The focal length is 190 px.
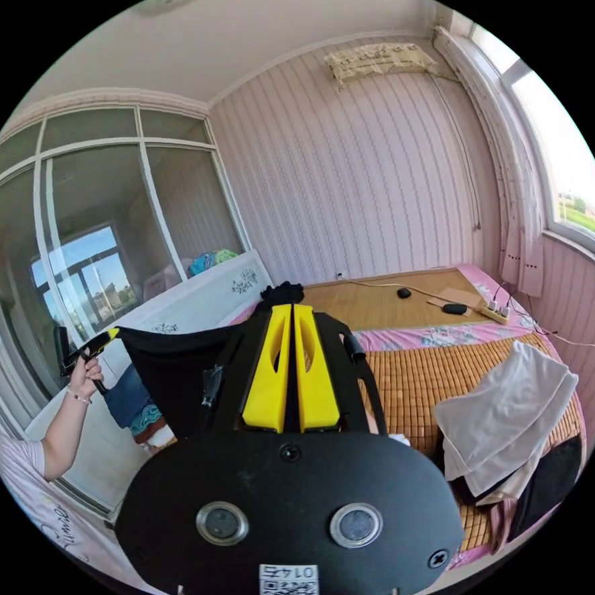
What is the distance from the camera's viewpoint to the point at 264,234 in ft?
6.831

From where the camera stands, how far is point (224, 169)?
182.3 centimetres

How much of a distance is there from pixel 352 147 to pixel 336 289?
53.36 inches

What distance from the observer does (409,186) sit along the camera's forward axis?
1.370 m

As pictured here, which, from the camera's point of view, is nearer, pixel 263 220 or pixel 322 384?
pixel 322 384

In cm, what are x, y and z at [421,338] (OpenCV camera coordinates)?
(67.3, 21.2, 87.5)

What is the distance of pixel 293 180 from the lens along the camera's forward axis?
168.6cm

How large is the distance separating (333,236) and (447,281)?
114.4 cm

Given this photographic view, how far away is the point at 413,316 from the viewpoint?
3.491ft

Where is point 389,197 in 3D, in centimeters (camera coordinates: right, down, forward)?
(85.0, -92.1, 147.9)

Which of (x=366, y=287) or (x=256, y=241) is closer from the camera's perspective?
(x=366, y=287)

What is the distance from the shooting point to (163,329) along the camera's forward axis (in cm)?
113.4

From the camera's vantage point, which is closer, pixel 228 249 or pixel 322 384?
pixel 322 384

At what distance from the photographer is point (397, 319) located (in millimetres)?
1084

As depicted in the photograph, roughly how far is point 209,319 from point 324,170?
172.3 centimetres

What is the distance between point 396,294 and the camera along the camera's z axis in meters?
1.363

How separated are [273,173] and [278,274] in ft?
3.756

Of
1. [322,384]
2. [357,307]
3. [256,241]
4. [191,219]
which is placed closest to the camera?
[322,384]

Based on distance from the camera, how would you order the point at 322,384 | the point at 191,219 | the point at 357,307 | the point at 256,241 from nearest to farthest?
the point at 322,384 → the point at 357,307 → the point at 191,219 → the point at 256,241

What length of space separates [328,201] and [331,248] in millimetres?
473

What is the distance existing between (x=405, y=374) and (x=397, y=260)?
130.7 cm

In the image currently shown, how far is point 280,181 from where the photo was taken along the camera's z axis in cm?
172.9

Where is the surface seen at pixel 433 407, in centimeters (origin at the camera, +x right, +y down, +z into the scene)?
(51.9, 40.4, 52.6)
